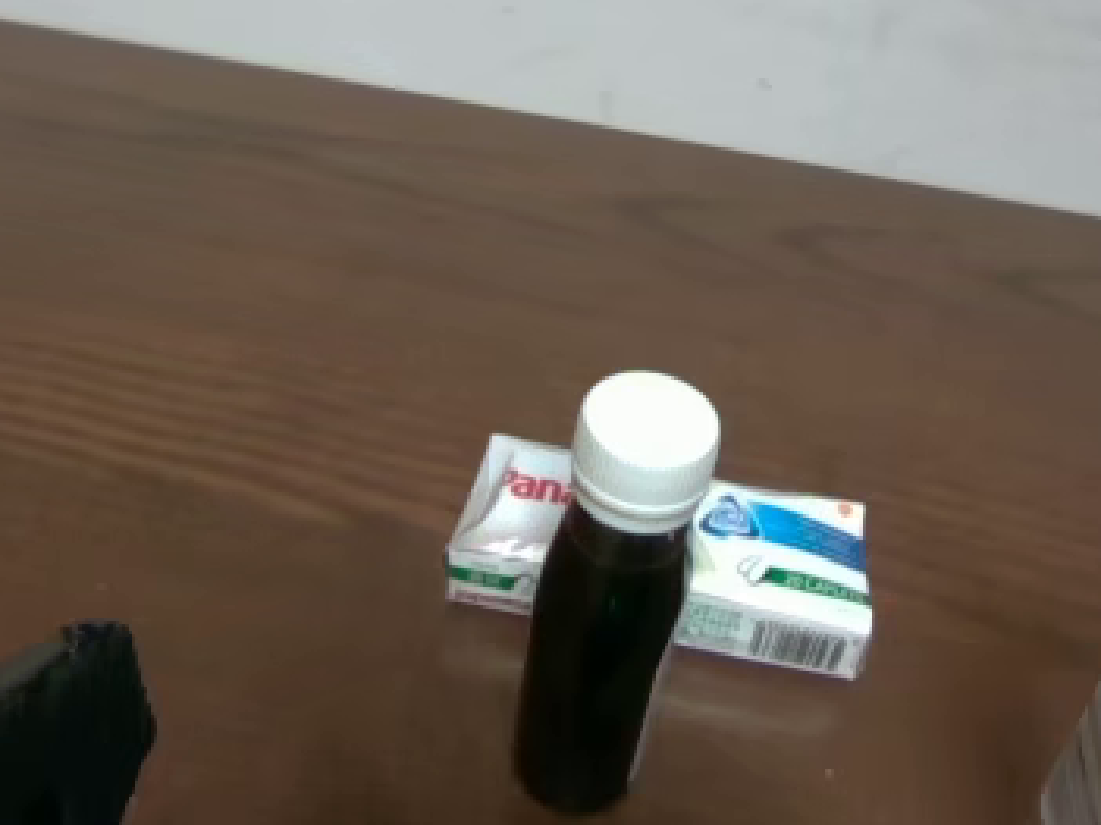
To pick up the white cap at 647,431, how wide is it across? A rough figure will do. Reply in plain English. Best guess: 1 inch.
Report the depth value at the Panadol box at 779,606. A rough figure will do. Reply in plain English. Approximately 11 inches.
Let me check the distance from the Panadol box at 779,606 to the white cap at 647,431. A rough figure will do. Reply in plain English. Around 4 inches.
